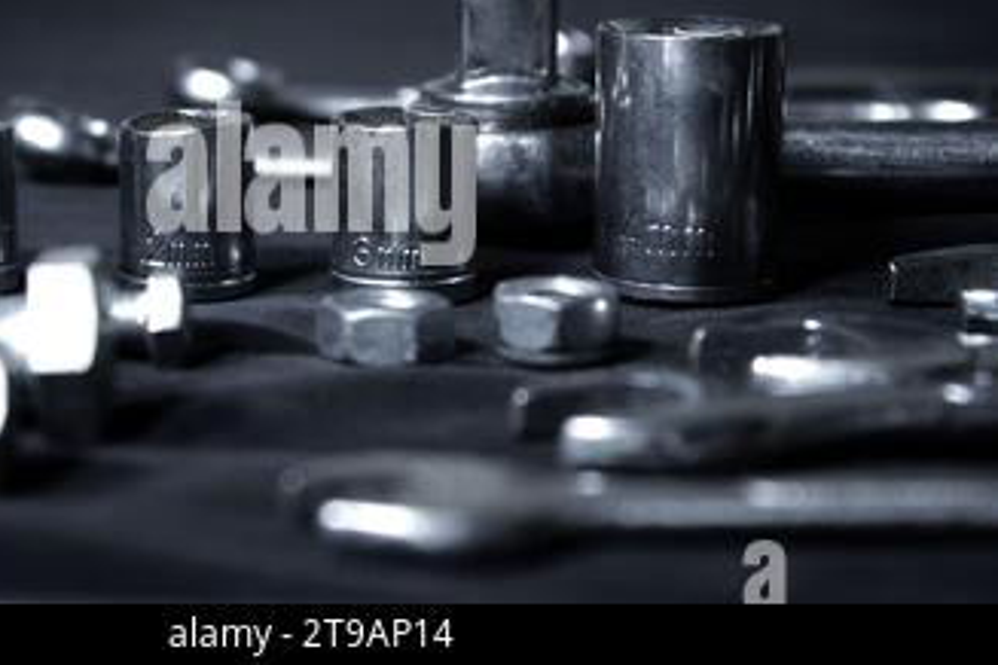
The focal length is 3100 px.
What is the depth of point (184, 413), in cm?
37.3
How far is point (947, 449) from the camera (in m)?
0.354
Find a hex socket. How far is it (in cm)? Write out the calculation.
Location: (688, 157)
Opposite edges: (688, 303), (691, 19)
Apparent size = √((691 − 688)² + (303 − 19)²) = 284 px
Actual size ≈ 3.8 cm
Distance = focal length × actual size ÷ apparent size = 3100 × 3.8 ÷ 284 = 41.5 cm
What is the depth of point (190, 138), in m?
0.420
